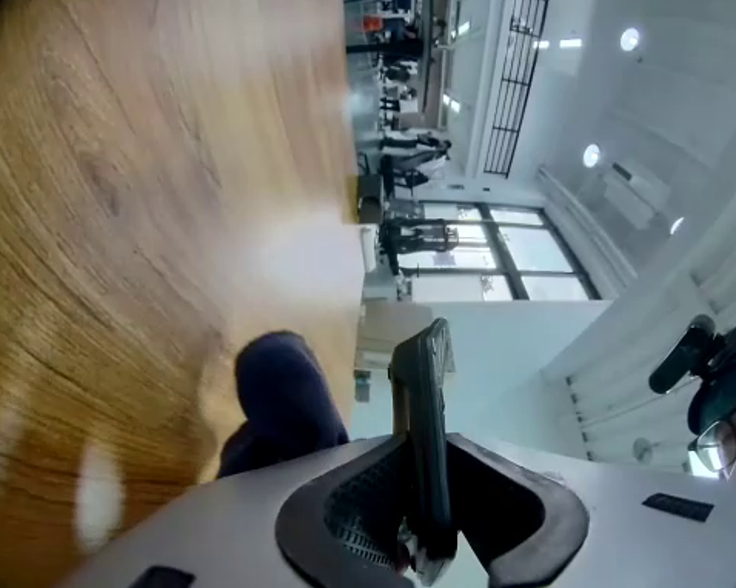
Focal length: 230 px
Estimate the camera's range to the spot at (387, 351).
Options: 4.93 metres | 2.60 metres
2.60 metres
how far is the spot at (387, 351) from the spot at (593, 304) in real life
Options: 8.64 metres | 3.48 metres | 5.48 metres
3.48 metres
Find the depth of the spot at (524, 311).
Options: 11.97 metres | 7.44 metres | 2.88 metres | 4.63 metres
2.88 metres
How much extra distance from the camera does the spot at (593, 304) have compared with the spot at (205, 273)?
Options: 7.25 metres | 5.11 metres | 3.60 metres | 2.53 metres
2.53 metres
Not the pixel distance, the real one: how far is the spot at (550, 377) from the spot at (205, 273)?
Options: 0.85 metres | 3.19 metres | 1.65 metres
3.19 metres
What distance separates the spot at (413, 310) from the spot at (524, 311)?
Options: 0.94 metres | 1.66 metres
1.66 metres
